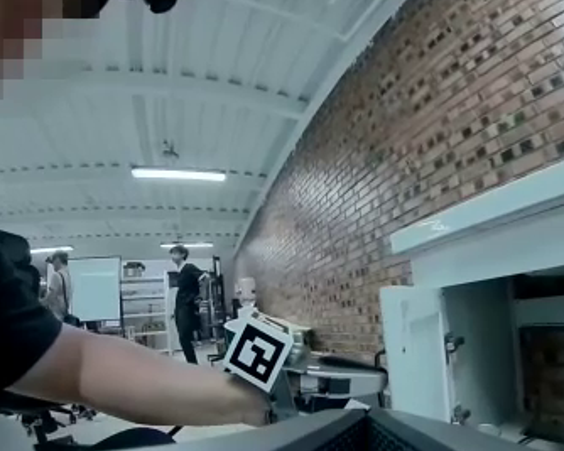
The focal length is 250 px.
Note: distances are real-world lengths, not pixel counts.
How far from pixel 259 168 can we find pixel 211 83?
4.681 ft

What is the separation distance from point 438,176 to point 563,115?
54.6 cm

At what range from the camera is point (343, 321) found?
5.436 feet

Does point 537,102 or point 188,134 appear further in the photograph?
point 188,134

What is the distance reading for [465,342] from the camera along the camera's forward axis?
44.0 centimetres

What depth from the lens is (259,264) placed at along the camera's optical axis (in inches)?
159.63

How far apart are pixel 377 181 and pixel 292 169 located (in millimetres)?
1472

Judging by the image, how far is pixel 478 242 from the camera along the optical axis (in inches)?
14.40

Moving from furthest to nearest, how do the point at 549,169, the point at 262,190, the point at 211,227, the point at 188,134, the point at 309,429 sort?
the point at 211,227 → the point at 262,190 → the point at 188,134 → the point at 549,169 → the point at 309,429

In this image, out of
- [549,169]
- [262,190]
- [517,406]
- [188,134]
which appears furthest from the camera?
[262,190]

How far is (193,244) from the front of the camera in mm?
4961

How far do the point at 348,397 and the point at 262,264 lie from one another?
3712mm

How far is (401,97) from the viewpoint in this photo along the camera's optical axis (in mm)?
1229

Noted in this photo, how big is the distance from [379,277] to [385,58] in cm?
131.6

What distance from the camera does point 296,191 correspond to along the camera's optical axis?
2.626 m

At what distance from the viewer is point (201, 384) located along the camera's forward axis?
28.0cm

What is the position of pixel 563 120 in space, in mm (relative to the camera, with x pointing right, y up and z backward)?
(784, 387, -468)

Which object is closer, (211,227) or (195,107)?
(195,107)

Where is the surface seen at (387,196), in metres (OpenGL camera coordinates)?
(0.548, 0.171, -1.301)

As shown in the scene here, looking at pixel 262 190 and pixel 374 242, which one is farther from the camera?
pixel 262 190

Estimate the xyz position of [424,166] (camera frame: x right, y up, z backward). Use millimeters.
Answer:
(622, 297, -1050)

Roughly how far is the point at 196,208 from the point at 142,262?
1438 millimetres

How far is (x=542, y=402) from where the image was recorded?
0.377 metres
